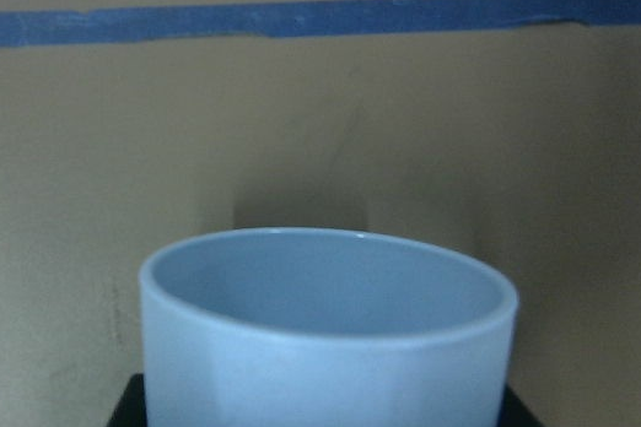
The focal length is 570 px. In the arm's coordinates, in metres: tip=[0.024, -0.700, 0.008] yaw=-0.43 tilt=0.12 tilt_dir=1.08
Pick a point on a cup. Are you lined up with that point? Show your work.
Cup: at (312, 352)
Going straight down, the gripper lands at: (308, 381)
Offset right in the image ≈ -0.003 m
Offset up in the image ≈ 0.028 m
Image right, in the arm's axes = (cos(yaw), sin(yaw)) = (cos(-0.43), sin(-0.43)) = (0.909, -0.417)
Image up, in the arm's axes = (-sin(yaw), cos(yaw)) = (0.417, 0.909)
Move = offset right × image right + offset up × image up = -0.003 × (0.909, -0.417) + 0.028 × (0.417, 0.909) = (0.009, 0.027) m
Goal = tip + move = (0.024, -0.700) + (0.009, 0.027) = (0.033, -0.673) m
Length of the move = √(0.009² + 0.027²) = 0.028 m
Lined up (within 0.02 m)? 0.028 ≥ 0.02, so no
